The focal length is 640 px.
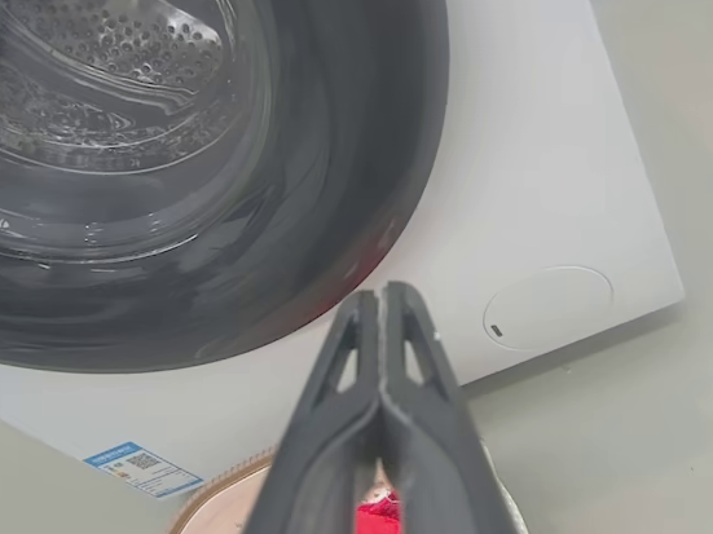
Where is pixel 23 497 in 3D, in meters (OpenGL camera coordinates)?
(-0.431, -0.298, -0.837)

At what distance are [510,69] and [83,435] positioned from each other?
0.488 m

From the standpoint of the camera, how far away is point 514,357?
0.586 m

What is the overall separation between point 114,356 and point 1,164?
157 mm

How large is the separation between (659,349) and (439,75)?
34.6 centimetres

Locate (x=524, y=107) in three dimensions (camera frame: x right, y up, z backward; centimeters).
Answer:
(10.6, 10.1, -39.6)

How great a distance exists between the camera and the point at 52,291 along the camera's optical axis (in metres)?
0.476

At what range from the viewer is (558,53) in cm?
37.0

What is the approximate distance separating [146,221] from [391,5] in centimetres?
25.8

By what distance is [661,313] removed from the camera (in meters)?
0.558

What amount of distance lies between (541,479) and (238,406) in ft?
0.893

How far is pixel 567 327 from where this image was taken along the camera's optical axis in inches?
22.19

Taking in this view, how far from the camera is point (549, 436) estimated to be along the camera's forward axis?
0.552m

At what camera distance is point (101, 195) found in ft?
1.529

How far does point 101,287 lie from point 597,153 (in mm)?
372

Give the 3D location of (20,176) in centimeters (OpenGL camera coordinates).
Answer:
(-23.6, 6.4, -44.9)

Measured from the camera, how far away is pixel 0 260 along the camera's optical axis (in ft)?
1.513

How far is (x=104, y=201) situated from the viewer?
46.7 centimetres
